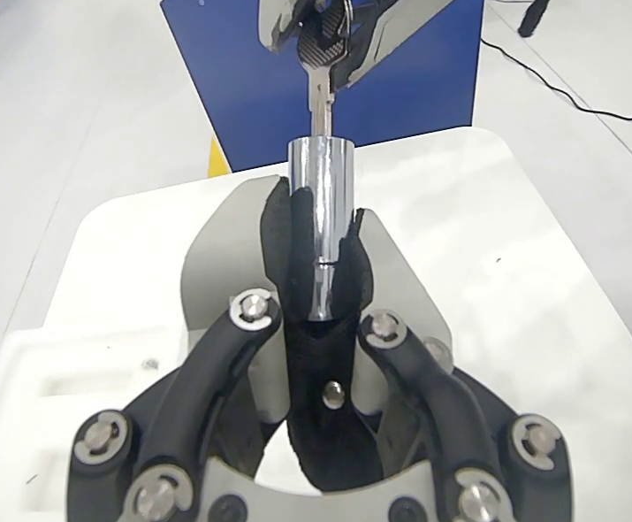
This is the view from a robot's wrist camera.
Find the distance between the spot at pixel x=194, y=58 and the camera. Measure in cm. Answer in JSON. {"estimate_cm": 54.1}
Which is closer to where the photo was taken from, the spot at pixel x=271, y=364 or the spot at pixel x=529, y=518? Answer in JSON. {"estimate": "spot at pixel x=529, y=518"}
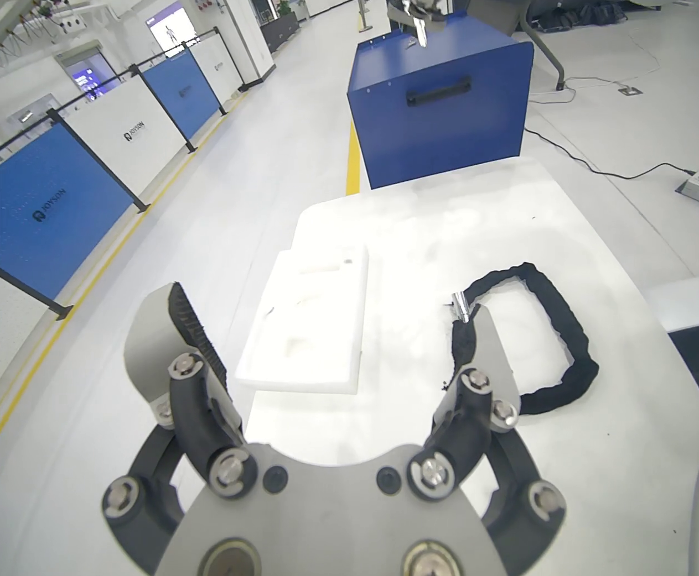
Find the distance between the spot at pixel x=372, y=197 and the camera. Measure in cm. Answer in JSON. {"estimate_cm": 70.6}
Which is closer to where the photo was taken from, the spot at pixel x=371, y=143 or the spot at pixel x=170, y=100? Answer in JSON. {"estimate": "spot at pixel x=371, y=143"}
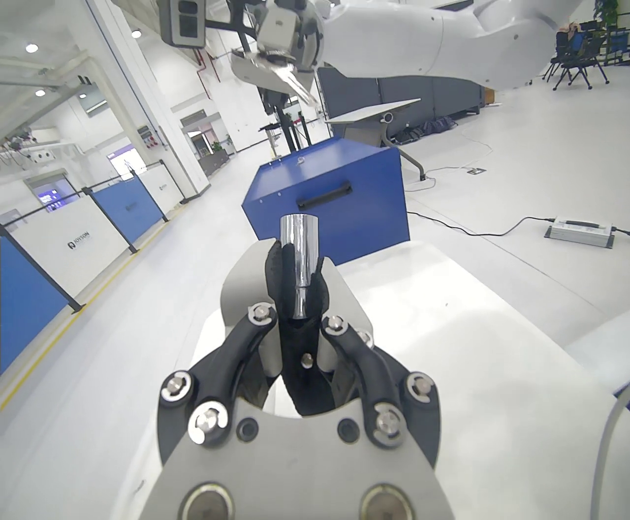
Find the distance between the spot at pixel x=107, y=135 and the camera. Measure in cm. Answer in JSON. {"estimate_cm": 517.8}
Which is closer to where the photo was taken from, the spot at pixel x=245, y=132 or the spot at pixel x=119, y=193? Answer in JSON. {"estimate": "spot at pixel x=119, y=193"}
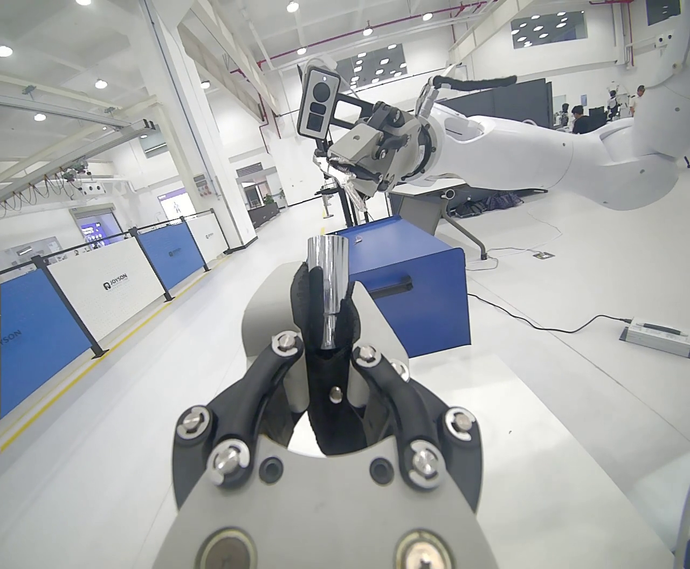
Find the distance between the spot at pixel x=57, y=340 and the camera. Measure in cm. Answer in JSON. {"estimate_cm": 236.1}
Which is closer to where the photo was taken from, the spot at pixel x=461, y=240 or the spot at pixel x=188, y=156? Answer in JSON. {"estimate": "spot at pixel x=461, y=240"}
